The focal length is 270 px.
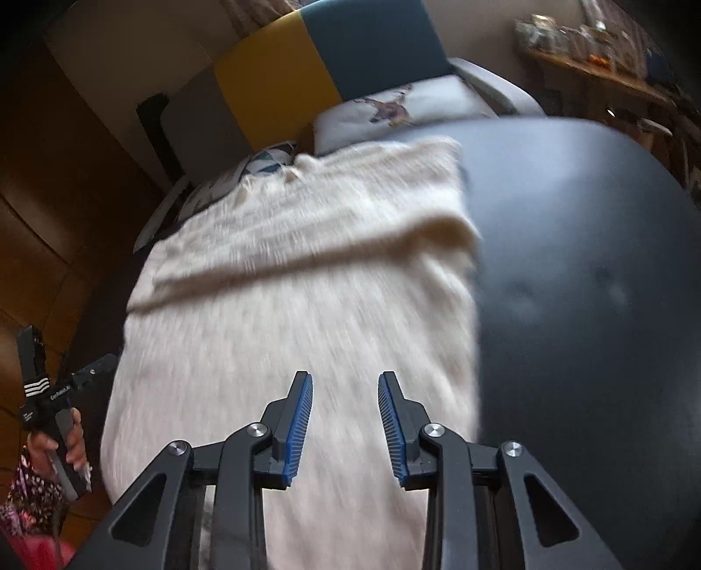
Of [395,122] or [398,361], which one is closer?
[398,361]

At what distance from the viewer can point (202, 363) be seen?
0.721 feet

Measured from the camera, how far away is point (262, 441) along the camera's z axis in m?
0.072

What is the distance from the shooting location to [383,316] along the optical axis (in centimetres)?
18.2

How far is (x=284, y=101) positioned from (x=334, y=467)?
97.1 cm

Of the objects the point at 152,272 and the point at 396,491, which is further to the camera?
the point at 152,272

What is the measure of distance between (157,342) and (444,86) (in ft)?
2.677

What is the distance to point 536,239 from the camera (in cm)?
16.9

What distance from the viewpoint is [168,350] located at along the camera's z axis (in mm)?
251

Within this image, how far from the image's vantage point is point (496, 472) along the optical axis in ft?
0.198

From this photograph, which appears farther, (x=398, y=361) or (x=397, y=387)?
(x=398, y=361)

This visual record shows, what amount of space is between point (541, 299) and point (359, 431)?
0.147 meters

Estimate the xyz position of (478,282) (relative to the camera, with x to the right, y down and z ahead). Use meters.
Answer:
(0.095, -0.018, 0.174)

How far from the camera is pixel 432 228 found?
0.188 m

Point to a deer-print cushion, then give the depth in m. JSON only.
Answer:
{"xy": [394, 110], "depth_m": 0.531}

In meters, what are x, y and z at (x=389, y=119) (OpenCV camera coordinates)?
(0.110, -0.457, 0.538)

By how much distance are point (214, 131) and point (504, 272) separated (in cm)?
108.4

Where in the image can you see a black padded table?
[592,285]

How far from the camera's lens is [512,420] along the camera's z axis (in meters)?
0.122
